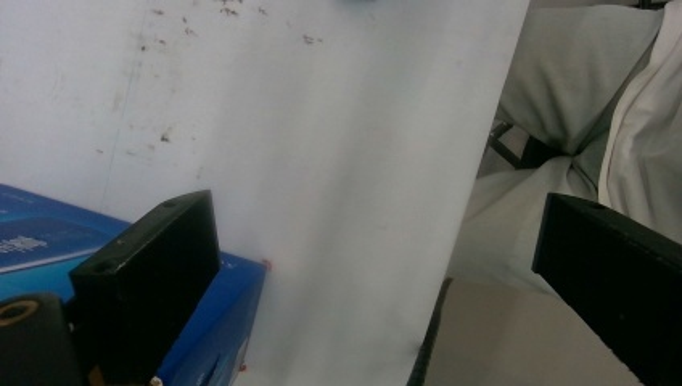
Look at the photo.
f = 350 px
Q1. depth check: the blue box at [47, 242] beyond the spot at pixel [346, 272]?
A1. No.

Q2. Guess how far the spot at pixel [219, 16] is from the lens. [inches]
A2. The spot at pixel [219, 16] sits about 11.2 inches away.

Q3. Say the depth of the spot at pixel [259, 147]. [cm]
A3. I'd estimate 29.0 centimetres.

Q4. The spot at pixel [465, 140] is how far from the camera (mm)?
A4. Looks like 285 millimetres.

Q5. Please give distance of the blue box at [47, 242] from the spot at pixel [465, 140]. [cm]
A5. I'd say 30.0 centimetres.

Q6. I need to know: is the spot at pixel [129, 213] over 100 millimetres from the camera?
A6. Yes.

